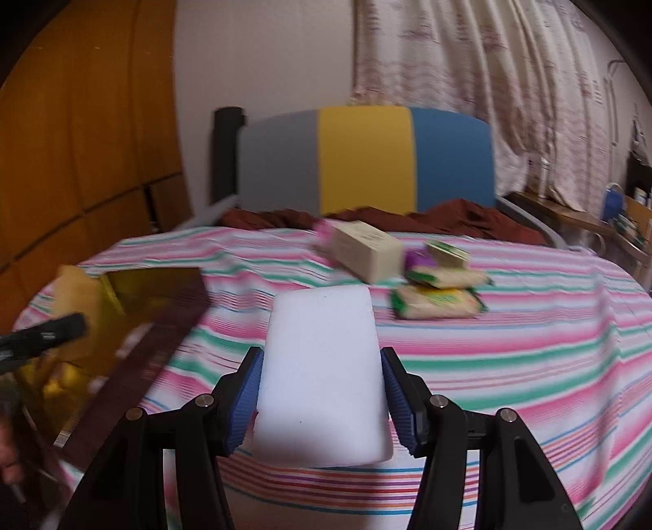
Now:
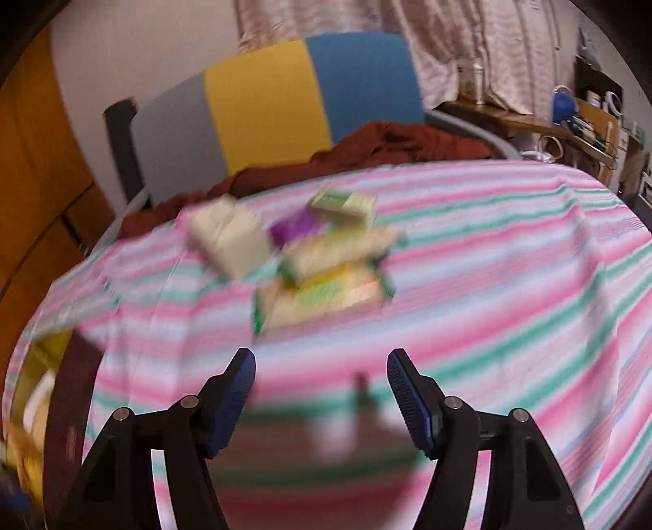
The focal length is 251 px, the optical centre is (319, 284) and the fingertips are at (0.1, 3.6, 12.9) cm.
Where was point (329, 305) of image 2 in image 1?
[447, 308]
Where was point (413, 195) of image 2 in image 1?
[491, 260]
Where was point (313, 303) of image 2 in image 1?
[437, 304]
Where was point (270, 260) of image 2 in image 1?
[395, 276]
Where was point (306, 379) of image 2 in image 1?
[434, 349]
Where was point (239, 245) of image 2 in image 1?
[387, 257]
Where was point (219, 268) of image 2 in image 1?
[352, 272]
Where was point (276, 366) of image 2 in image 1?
[415, 338]
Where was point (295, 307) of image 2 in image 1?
[429, 302]
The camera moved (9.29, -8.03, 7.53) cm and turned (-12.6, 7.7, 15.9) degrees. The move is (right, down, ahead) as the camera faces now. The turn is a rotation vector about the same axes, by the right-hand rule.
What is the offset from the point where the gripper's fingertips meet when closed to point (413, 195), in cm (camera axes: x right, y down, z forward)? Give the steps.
In image 1: (491, 260)
Lens distortion: too large to triangulate
Estimated depth ≈ 29.3 cm
Right of the camera ≈ 12.1 cm
Down from the camera ≈ -11.6 cm
From the fingertips = (right, down, depth) - fingertips = (12.1, -11.6, 29.3) - (0.1, 3.6, 12.9) = (12.0, -15.2, 16.4) cm
Would closing now pinch that exact spot? no
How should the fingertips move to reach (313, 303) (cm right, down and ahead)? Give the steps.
In image 1: (437, 304)
Lens distortion: too large to triangulate
Estimated depth ≈ 18.0 cm
Right of the camera = (x - centre x) · depth / focal length = (313 - 319) · 18.0 / 251 = -0.4 cm
Down from the camera = (y - centre y) · depth / focal length = (303 - 284) · 18.0 / 251 = 1.4 cm
From the fingertips = (right, down, depth) - fingertips = (-0.4, 1.4, 18.0) - (0.1, 3.6, 12.9) = (-0.5, -2.2, 5.1) cm
Would closing now pinch that exact spot? no
